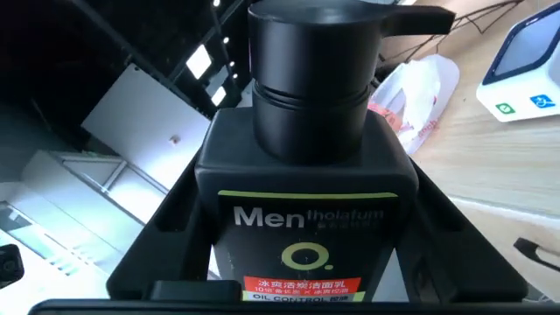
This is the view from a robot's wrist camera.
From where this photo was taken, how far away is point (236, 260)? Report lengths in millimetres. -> ~101 millimetres
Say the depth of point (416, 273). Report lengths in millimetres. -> ~85 millimetres
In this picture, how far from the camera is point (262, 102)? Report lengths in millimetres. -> ~79 millimetres
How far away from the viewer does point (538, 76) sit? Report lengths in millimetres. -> ~287 millimetres
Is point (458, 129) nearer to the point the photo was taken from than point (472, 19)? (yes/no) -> Yes
